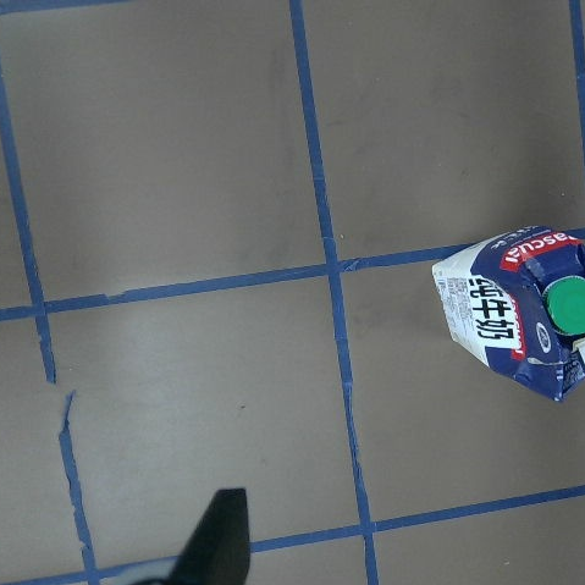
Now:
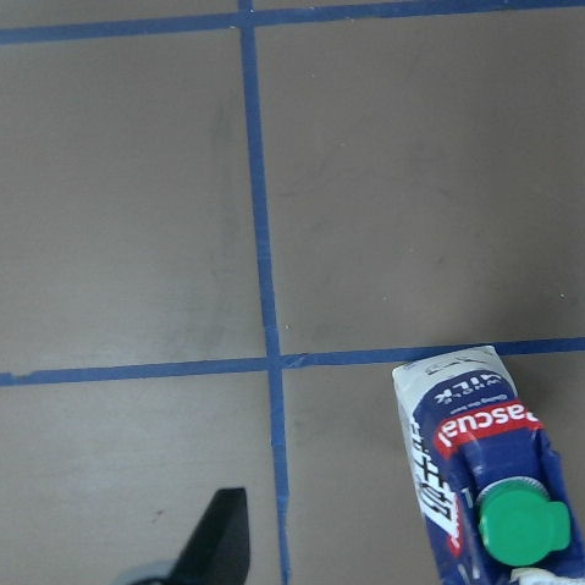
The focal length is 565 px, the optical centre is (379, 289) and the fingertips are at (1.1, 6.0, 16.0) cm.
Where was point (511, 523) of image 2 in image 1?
[571, 303]
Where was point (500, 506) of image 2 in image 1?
[561, 291]
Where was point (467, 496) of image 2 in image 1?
[537, 289]
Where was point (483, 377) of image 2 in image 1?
[527, 227]
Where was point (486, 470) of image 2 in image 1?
[546, 274]
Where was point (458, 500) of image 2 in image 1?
[530, 295]
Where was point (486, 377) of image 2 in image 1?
[530, 227]
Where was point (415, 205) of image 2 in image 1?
[441, 127]
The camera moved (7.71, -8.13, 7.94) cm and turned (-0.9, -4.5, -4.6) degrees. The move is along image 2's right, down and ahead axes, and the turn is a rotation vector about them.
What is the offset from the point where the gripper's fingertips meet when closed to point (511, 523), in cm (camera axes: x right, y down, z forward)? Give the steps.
In image 1: (571, 303)
Lens distortion: small
Without the rotation = (571, 303) rotated by (0.9, 4.5, 4.6) degrees = (620, 312)
Parallax in y = 312 − 523 = -211 px
Pixels from centre = 312 − 289 = 23 px
Depth = (focal length × move down − pixels from centre × move ahead) / parallax = (565 × (-8.13) − 23 × 7.94) / (-211) = (-4593.45 − 182.62) / (-211) = -4776.07 / (-211) = 22.6 cm
Right of the camera = (x − centre x) × depth / focal length = (511 − 379) × 22.6 / 565 = 5.3 cm
Down from the camera = (y − centre y) × depth / focal length = (523 − 289) × 22.6 / 565 = 9.4 cm
Offset = (right, down, depth) − fingertips = (5.3, 9.4, 22.6) − (1.1, 6.0, 16.0) = (4.2, 3.4, 6.6) cm
Between the fingers? no
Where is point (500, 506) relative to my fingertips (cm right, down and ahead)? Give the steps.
In image 1: (561, 291)
Lens distortion: small
Without the rotation = (561, 291) rotated by (0.9, 4.5, 4.6) degrees = (611, 299)
Parallax in y = 299 − 506 = -207 px
Pixels from centre = 299 − 289 = 10 px
Depth = (focal length × move down − pixels from centre × move ahead) / parallax = (565 × (-8.13) − 10 × 7.94) / (-207) = (-4593.45 − 79.4) / (-207) = -4672.85 / (-207) = 22.6 cm
Right of the camera = (x − centre x) × depth / focal length = (500 − 379) × 22.6 / 565 = 4.8 cm
Down from the camera = (y − centre y) × depth / focal length = (506 − 289) × 22.6 / 565 = 8.7 cm
Offset = (right, down, depth) − fingertips = (4.8, 8.7, 22.6) − (1.1, 6.0, 16.0) = (3.7, 2.7, 6.6) cm
Between the fingers? no
